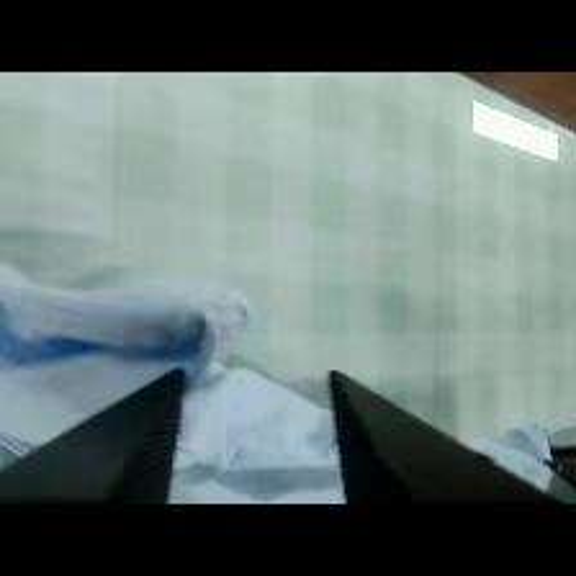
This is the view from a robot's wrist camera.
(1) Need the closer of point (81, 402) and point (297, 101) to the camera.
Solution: Point (81, 402)
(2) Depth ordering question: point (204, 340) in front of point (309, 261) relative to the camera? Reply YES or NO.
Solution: YES
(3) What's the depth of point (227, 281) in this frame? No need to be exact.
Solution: 387 mm
